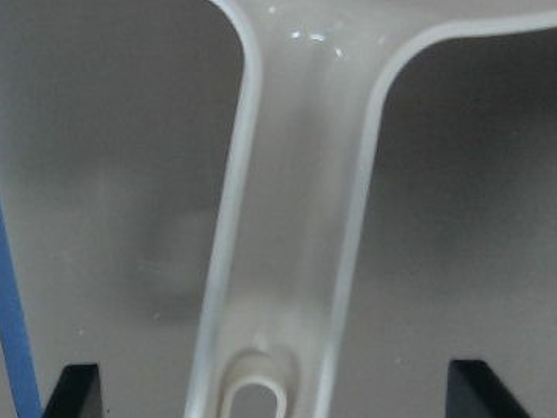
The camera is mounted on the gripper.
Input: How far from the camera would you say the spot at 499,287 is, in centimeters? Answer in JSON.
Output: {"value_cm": 24.5}
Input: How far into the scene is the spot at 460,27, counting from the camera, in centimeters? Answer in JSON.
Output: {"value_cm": 16.9}
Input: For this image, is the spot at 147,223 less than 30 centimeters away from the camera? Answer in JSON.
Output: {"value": true}
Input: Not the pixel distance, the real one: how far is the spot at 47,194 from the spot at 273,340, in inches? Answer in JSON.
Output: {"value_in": 3.6}
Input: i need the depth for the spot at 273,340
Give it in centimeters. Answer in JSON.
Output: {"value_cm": 18.8}
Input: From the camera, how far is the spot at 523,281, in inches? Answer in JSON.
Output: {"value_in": 9.6}
